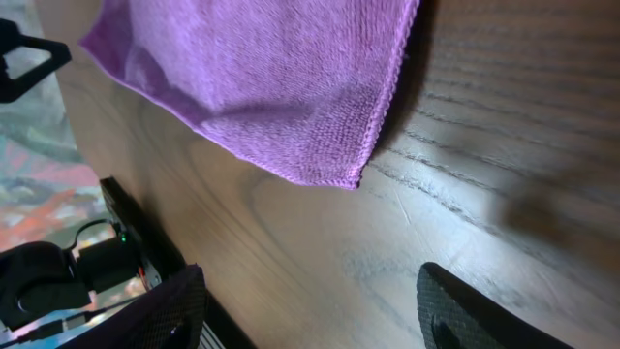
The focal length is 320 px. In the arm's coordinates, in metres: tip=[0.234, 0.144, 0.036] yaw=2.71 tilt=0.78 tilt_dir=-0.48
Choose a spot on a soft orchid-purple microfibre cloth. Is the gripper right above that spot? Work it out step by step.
Soft orchid-purple microfibre cloth: pixel (269, 71)
Going straight down, the gripper lands at: (396, 224)
Offset right in the image ≈ -0.073 m
Offset up in the image ≈ 0.056 m
Image right, in the arm's axes = (cos(yaw), sin(yaw)) = (cos(2.71), sin(2.71)) = (-0.908, 0.418)
Image up, in the arm's axes = (-sin(yaw), cos(yaw)) = (-0.418, -0.908)
Move = offset right * image right + offset up * image up = -0.073 * (-0.908, 0.418) + 0.056 * (-0.418, -0.908) = (0.043, -0.081) m
Target = tip + move = (0.234, 0.144) + (0.043, -0.081) = (0.277, 0.063) m
Length of the move = sqrt(0.043^2 + (-0.081)^2) = 0.092 m
Lined up (within 0.02 m)? 0.092 >= 0.02, so no
